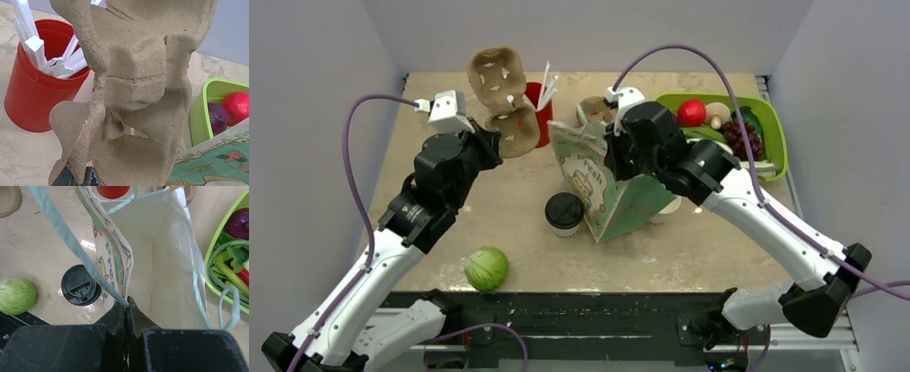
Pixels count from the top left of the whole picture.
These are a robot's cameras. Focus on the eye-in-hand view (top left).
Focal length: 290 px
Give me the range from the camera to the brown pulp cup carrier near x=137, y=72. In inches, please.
4.9
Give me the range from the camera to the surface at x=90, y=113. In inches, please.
4.5
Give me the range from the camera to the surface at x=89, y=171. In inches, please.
5.1
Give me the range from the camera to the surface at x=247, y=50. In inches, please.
33.6
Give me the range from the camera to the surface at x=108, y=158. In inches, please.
7.8
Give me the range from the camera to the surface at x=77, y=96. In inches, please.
21.8
